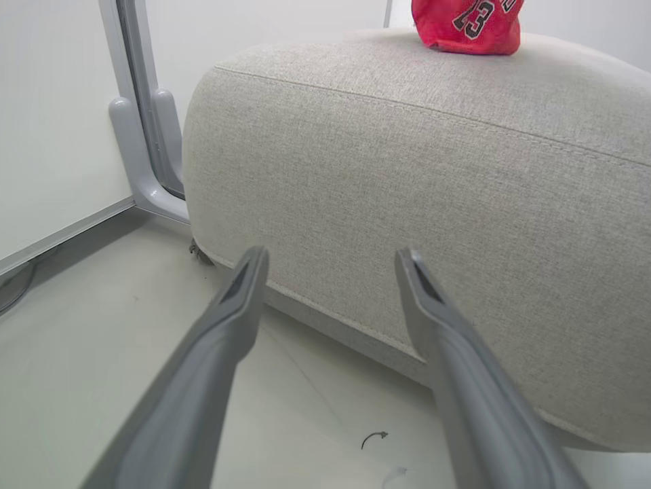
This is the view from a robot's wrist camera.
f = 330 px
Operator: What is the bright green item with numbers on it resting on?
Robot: It's red, and it's on the grey upholstered seat.
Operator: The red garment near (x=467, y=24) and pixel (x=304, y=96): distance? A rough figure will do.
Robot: 15 cm
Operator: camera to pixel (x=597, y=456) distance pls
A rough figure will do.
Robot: 36 cm
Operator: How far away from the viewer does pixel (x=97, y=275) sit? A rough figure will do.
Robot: 55 cm
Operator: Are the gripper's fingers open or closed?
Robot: The gripper's fingers are open, with a gap between them.
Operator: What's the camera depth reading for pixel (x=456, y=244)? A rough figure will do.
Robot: 24 cm
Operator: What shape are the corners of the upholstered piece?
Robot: Rounded
